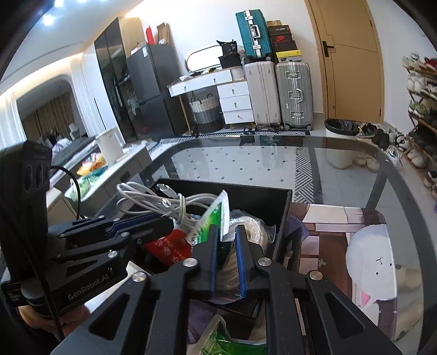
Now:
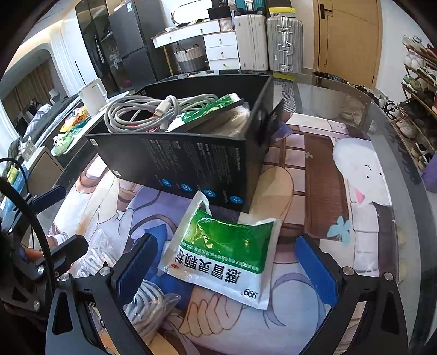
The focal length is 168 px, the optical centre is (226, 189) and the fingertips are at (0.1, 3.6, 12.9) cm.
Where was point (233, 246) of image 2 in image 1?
out of view
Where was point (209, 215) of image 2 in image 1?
[226, 336]
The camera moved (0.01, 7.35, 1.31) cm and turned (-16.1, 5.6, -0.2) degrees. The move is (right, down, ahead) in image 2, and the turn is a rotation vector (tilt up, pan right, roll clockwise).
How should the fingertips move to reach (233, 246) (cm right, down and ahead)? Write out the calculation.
Same point in image 1: out of view, so can't triangulate
Depth ≈ 10.7 cm
Right of the camera ≈ 0.4 cm
Down from the camera ≈ 3.8 cm
From the fingertips = (right, down, depth) - fingertips = (0.4, 3.8, 10.7) - (0.1, 3.6, 12.9) = (0.3, 0.2, -2.2) cm
Is that point where the fingertips would close? yes
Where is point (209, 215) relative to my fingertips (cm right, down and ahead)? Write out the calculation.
Same point in image 1: (226, 336)
Lens distortion: too large to triangulate
Depth ≈ 12.0 cm
Right of the camera = (x - centre x) · depth / focal length = (209 - 226) · 12.0 / 168 = -1.2 cm
Down from the camera = (y - centre y) · depth / focal length = (215 - 189) · 12.0 / 168 = 1.9 cm
From the fingertips = (right, down, depth) - fingertips = (-1.2, 1.9, 12.0) - (0.1, 3.6, 12.9) = (-1.3, -1.7, -0.9) cm
Is that point where the fingertips would close? no
